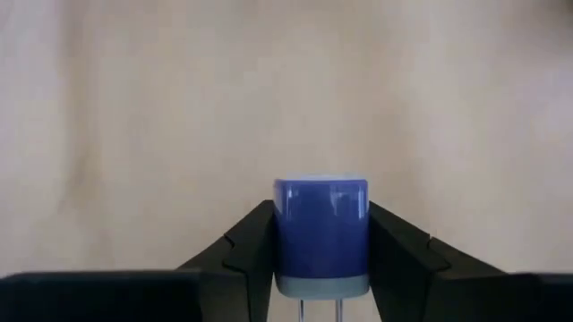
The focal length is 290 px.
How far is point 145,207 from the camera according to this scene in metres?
0.14

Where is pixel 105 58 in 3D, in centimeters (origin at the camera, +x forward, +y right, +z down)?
(15.5, -9.9, -5.6)

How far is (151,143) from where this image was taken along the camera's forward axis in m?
0.15

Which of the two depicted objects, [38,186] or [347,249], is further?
[38,186]

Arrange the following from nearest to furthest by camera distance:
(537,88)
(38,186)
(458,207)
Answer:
1. (38,186)
2. (458,207)
3. (537,88)

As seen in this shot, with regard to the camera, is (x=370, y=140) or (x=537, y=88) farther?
(x=537, y=88)

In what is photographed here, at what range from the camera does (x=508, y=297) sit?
41 mm

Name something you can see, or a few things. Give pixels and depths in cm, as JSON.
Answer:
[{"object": "small blue-purple block", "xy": [320, 228], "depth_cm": 8.3}]

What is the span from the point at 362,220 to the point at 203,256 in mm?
46

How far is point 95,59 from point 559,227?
0.28 metres

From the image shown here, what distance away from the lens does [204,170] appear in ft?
0.50

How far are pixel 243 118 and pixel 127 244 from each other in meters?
0.09

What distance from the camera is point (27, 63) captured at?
0.15 meters

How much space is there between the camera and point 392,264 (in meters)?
0.08

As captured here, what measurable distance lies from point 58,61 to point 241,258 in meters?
0.16

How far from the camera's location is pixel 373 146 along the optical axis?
16.6cm

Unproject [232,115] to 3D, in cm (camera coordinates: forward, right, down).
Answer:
(15.9, -3.1, -2.5)

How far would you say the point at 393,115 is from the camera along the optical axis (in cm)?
17.2
